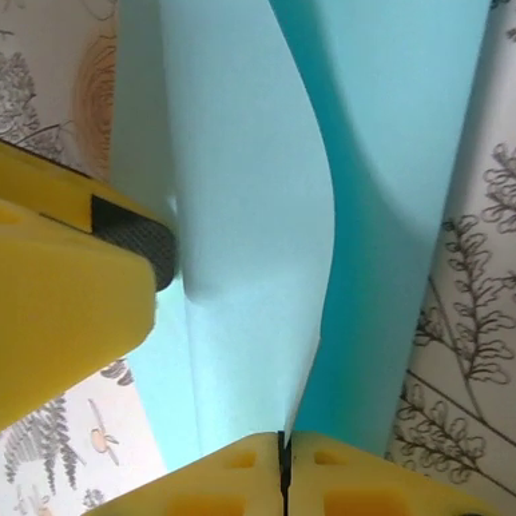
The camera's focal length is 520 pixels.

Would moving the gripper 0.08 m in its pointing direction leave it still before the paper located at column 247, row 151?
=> No.
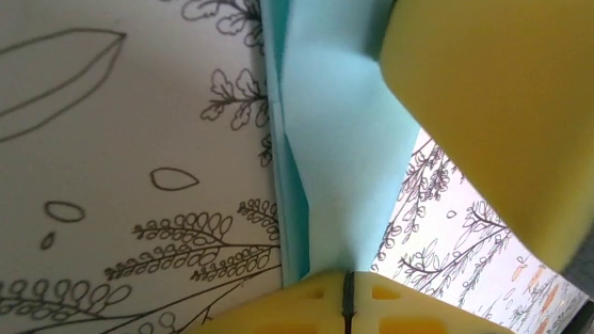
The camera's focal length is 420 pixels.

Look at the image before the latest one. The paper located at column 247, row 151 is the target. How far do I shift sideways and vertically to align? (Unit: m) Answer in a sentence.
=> Centering the claw on the paper located at column 247, row 151 means moving it 0.007 m left and 0.047 m up.
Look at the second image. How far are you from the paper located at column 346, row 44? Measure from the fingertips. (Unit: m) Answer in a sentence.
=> The distance from the fingertips to the paper located at column 346, row 44 is 0.057 m.
